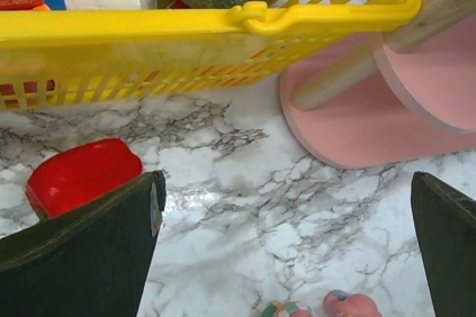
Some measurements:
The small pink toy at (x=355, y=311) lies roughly 35.1 cm from the fingertips.
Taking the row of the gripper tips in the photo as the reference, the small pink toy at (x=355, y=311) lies below it.
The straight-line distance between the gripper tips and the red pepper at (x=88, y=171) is 26.6 cm.
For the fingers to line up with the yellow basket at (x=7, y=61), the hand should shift 16.8 cm left.
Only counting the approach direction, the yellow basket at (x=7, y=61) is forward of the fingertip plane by 11.2 cm.
